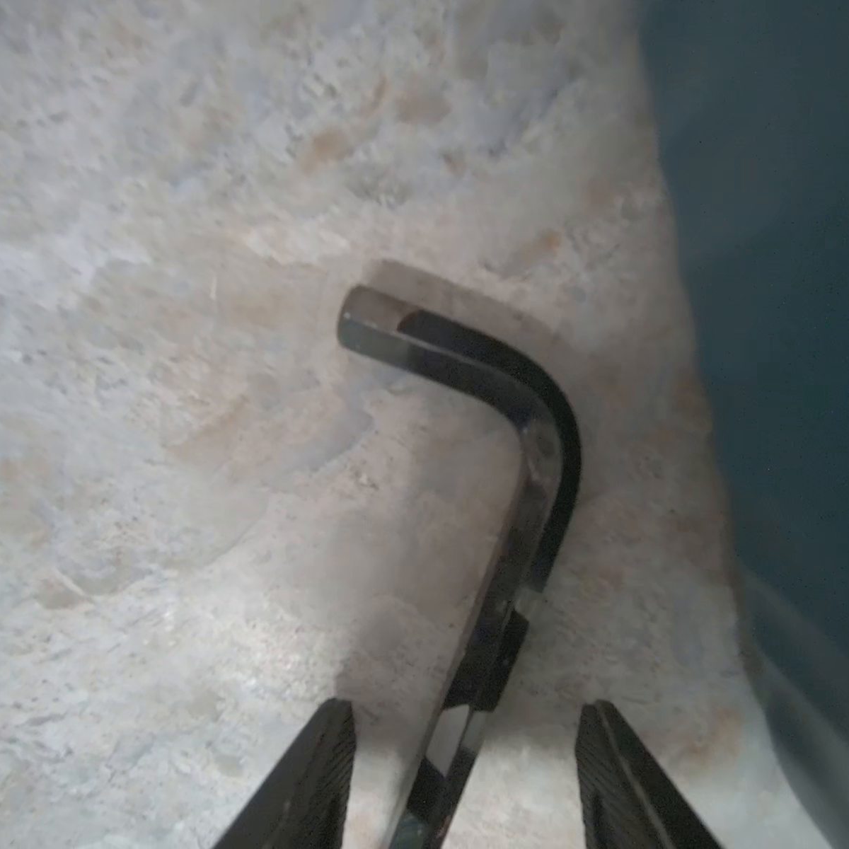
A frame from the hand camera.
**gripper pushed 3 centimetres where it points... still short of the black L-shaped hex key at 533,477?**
no

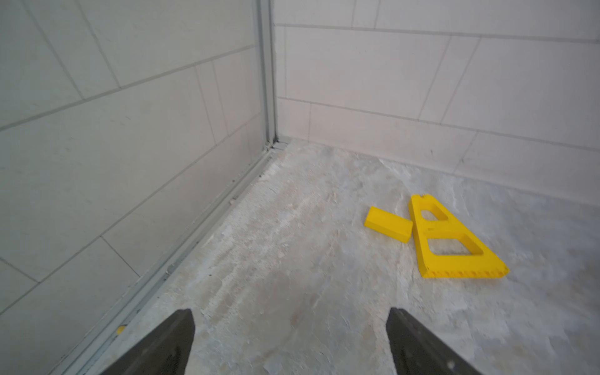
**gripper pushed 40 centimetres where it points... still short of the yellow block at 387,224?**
no

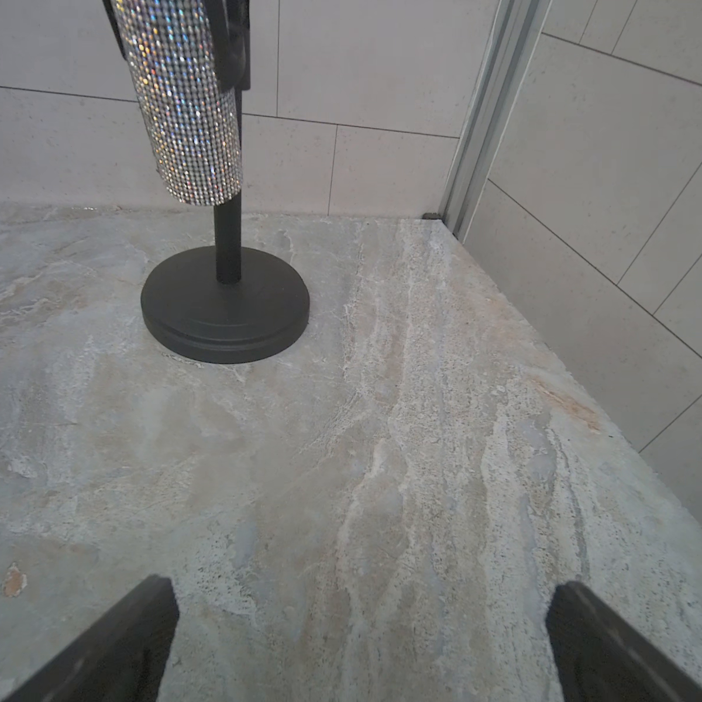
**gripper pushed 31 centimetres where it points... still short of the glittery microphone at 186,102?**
no

